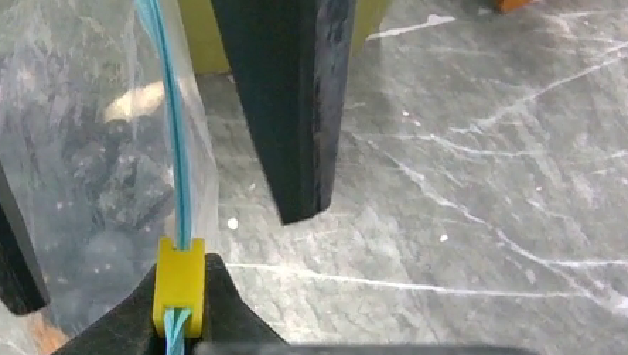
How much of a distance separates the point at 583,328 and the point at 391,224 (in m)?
0.124

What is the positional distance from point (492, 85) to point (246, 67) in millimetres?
383

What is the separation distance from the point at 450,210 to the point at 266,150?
31.4cm

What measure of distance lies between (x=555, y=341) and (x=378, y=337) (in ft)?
0.334

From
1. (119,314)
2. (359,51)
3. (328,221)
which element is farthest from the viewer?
(359,51)

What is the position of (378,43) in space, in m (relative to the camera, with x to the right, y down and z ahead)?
(0.045, -0.099, 0.469)

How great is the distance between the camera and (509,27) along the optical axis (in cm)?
49.1

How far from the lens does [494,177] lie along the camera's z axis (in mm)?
425

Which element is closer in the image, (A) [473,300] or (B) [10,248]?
(B) [10,248]

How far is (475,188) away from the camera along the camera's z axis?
41.9 cm

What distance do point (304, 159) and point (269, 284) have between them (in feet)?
0.916

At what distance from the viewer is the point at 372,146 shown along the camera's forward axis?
0.425 m

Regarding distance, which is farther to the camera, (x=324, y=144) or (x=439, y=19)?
(x=439, y=19)

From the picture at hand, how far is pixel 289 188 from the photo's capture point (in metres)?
0.105

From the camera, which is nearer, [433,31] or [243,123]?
[243,123]

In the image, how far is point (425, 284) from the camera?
0.382 metres

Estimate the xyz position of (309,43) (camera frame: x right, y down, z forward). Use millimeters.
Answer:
(-1, -18, 86)

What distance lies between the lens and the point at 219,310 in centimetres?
10.2

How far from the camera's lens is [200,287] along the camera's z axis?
11.2 centimetres

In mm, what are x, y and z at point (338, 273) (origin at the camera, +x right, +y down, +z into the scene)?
(13, 58, 378)

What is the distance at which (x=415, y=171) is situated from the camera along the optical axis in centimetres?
42.0

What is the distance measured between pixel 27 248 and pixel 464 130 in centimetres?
38.5

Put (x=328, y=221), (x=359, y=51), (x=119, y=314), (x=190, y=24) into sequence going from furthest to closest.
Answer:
(x=359, y=51) > (x=328, y=221) > (x=190, y=24) > (x=119, y=314)
